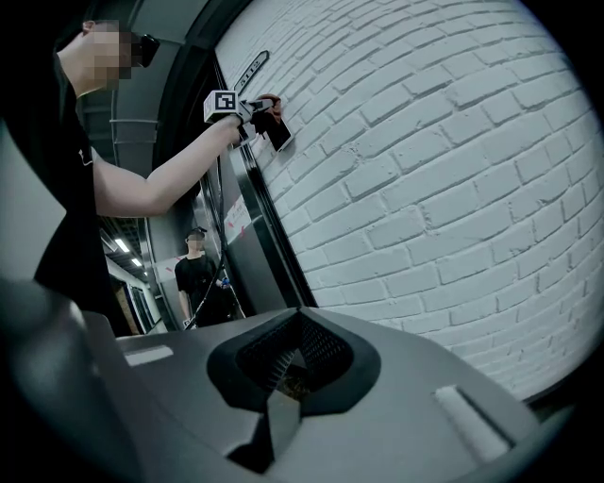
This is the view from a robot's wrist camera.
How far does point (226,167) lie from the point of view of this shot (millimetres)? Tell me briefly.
Close to 988 millimeters.

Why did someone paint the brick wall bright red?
It's white, not red.

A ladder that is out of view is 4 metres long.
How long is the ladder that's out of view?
The ladder is 4 metres long.

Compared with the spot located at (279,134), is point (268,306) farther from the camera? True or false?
True

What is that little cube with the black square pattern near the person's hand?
A marker cube

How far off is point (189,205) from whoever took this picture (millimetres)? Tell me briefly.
Point (189,205) sits about 1823 millimeters away.

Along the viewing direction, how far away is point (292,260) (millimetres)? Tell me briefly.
It's 443 millimeters away.

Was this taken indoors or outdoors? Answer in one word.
Indoors

